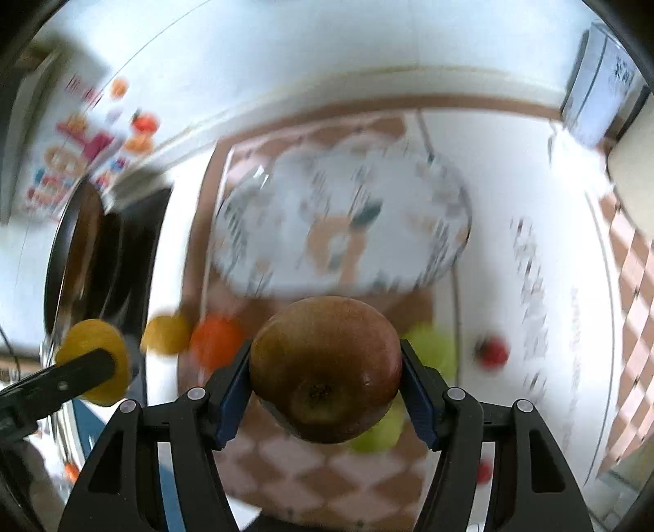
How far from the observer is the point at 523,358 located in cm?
17.4

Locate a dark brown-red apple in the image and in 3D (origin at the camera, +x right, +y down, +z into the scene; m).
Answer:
(325, 368), at (0.000, 0.030, 0.079)

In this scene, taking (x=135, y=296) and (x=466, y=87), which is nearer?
(x=466, y=87)

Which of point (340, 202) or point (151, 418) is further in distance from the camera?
point (340, 202)

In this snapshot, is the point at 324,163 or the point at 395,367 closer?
the point at 395,367

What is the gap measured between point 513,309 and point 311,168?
0.268 m

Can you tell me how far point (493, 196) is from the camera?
0.217m

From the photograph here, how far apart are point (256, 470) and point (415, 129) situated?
0.448 m

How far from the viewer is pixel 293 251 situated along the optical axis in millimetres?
257

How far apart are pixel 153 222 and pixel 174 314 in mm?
208

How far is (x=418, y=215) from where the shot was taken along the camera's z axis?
22.7 cm

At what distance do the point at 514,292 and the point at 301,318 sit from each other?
0.699 ft

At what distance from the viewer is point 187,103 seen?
0.282 meters

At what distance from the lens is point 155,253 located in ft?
1.119

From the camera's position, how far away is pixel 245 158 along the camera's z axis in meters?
0.328

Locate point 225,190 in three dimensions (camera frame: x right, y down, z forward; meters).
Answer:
(-0.142, -0.123, 0.321)

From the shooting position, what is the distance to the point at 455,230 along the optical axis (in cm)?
20.0

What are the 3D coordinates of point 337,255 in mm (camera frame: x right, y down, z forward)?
(12, -22, 242)
